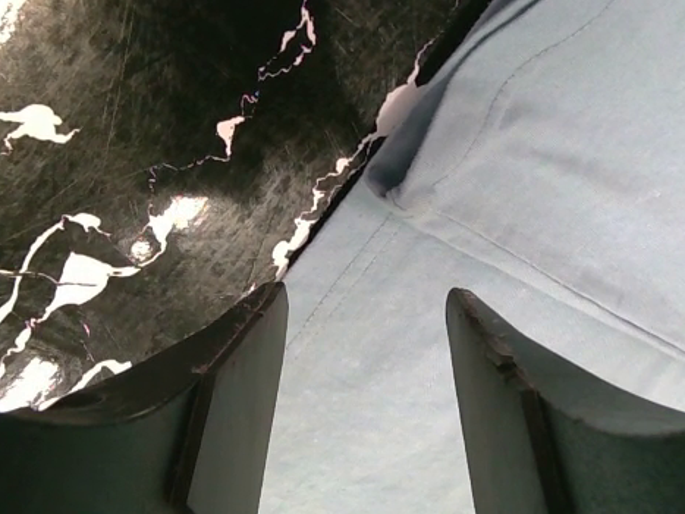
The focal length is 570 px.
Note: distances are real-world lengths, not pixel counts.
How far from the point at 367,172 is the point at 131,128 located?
0.065m

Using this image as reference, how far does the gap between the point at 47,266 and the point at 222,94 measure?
0.070m

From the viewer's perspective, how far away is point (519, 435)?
81 millimetres

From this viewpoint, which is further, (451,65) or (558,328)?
(558,328)

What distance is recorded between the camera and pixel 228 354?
0.098m

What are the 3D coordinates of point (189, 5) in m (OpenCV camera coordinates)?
(-0.037, -0.061, 0.137)

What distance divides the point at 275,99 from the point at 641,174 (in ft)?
0.444

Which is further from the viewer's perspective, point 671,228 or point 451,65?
point 671,228

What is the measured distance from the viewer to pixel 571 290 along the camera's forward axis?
22.4cm

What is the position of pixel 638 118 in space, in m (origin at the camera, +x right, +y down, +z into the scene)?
(0.100, -0.047, 0.185)

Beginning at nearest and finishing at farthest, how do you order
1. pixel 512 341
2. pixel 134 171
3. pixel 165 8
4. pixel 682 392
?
pixel 512 341, pixel 165 8, pixel 134 171, pixel 682 392

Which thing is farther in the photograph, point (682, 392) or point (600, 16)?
point (682, 392)

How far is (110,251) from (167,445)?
4.43 inches

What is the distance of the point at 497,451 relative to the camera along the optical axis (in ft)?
0.312

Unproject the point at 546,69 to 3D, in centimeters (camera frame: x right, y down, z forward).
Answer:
(6.1, -5.6, 16.5)

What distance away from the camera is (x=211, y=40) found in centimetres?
14.3

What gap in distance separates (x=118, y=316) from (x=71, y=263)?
0.023m

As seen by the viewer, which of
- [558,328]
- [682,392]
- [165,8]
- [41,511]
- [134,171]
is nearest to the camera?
[41,511]

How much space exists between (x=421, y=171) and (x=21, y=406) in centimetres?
14.7

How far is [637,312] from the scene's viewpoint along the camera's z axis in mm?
242

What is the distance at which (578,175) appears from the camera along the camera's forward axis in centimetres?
19.3

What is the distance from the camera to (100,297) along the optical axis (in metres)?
0.176

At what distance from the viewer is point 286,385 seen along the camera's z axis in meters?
0.213
